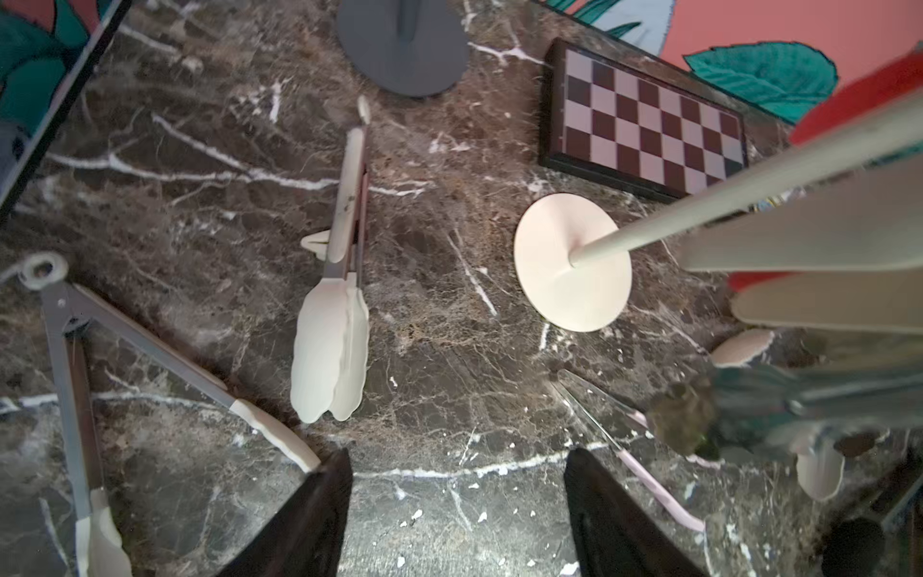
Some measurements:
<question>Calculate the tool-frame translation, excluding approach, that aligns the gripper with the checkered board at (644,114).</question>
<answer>224 millimeters to the right, then 79 millimeters up</answer>
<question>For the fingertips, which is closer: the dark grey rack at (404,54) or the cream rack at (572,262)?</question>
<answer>the cream rack</answer>
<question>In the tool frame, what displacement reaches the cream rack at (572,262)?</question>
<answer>122 millimeters to the right, then 47 millimeters down, then 240 millimeters forward</answer>
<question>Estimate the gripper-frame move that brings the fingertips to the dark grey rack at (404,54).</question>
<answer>51 millimeters to the left, then 132 millimeters up, then 337 millimeters forward</answer>
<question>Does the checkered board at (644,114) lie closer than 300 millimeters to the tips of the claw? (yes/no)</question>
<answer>no</answer>
